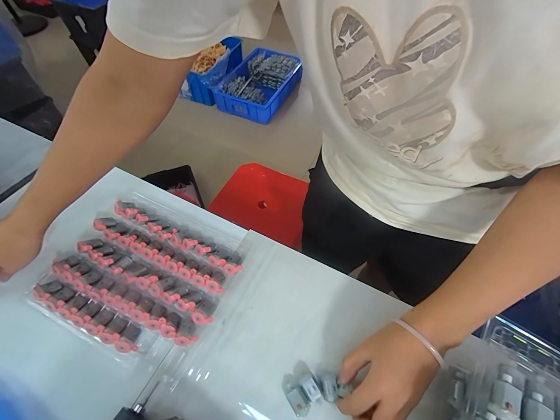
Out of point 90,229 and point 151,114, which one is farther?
point 90,229

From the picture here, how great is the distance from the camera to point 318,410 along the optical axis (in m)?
0.309

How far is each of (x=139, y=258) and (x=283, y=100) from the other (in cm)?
175.8

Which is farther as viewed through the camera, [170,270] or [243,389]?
[170,270]

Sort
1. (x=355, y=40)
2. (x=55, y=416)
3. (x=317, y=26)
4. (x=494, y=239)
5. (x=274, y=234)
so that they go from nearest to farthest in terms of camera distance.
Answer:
(x=355, y=40) < (x=317, y=26) < (x=494, y=239) < (x=55, y=416) < (x=274, y=234)

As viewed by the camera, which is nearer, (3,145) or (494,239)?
(494,239)

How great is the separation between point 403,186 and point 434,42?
208mm

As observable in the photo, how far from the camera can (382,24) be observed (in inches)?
6.26

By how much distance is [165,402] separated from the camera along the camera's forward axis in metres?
0.312

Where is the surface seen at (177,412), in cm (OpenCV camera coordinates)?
(-11.7, 23.2, 30.9)

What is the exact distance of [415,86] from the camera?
178 millimetres

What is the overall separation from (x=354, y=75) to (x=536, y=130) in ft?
0.398

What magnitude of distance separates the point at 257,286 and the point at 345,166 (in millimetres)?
218

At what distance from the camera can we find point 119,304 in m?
0.349

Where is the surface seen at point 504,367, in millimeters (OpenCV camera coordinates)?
(203, 143, 240)

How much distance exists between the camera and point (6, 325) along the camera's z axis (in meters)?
0.365

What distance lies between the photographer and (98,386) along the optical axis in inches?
12.73

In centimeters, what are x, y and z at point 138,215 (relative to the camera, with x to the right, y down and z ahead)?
(-22.1, 0.9, 41.9)

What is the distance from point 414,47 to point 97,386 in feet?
1.512

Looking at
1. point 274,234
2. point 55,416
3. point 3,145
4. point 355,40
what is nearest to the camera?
point 355,40

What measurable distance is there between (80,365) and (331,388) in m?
0.312

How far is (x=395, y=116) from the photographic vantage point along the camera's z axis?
0.207m

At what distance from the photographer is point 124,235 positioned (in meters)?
0.409
